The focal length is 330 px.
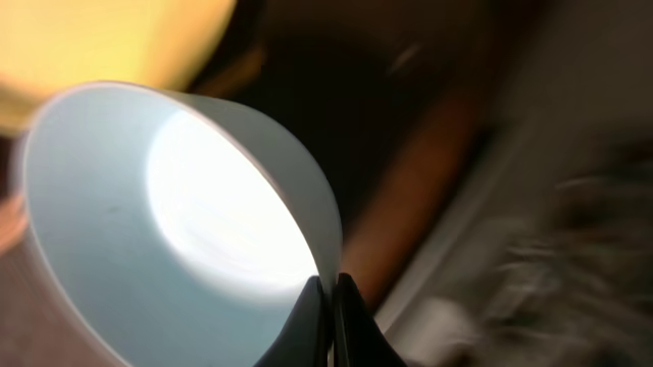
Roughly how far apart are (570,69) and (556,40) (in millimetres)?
16

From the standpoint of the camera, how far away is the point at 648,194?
0.567 feet

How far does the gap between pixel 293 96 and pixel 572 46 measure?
138mm

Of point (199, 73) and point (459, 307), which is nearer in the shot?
point (199, 73)

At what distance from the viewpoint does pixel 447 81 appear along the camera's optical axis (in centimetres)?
16.3

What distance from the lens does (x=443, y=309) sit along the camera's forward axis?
18.8 centimetres

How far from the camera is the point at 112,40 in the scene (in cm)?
15.6

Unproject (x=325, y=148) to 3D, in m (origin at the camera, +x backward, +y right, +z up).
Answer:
(-0.171, 0.001, 0.017)

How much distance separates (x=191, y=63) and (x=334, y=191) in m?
0.094

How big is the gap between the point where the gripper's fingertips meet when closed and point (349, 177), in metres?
0.089

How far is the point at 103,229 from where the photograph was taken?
0.134m

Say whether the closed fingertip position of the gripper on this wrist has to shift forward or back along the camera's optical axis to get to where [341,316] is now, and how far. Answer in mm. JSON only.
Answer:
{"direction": "back", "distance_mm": 23}

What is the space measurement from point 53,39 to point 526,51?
0.227 m

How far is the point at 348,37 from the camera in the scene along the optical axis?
159 millimetres

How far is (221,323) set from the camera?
5.63 inches

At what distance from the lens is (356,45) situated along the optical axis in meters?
0.160

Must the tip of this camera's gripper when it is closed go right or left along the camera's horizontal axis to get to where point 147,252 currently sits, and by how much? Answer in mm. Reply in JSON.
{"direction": "left", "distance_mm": 77}

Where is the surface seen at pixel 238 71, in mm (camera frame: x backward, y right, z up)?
(-162, -42, 54)

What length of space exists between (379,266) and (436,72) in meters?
0.106

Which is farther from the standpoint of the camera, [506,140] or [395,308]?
[395,308]

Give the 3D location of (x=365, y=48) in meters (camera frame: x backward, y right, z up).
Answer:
(-0.160, 0.021, 0.065)

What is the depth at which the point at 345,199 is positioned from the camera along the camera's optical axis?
176 millimetres

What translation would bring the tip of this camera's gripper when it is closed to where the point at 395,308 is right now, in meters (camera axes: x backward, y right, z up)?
(-0.094, 0.041, -0.037)

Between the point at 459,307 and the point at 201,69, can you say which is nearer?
the point at 201,69

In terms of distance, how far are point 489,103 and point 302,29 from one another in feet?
0.326
